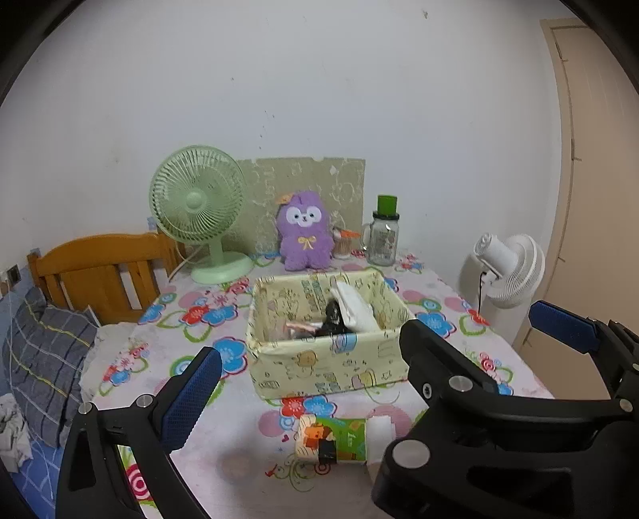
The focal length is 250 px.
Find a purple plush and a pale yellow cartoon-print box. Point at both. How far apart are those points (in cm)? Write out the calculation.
Purple plush: at (302, 220), depth ≈ 61.0 cm
Pale yellow cartoon-print box: at (351, 361), depth ≈ 26.1 cm
Gap across the image ≈ 25.2 cm
Depth gap = 61.0 - 26.1 = 34.9 cm
Total distance = √(gap across the image² + depth gap²) = √(25.2² + 34.9²) = 43.0 cm
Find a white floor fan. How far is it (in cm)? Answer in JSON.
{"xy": [515, 262], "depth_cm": 65.0}
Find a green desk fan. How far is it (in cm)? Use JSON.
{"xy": [198, 188], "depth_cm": 41.8}
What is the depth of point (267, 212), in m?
0.684
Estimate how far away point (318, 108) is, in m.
0.566
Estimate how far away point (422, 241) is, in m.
0.795
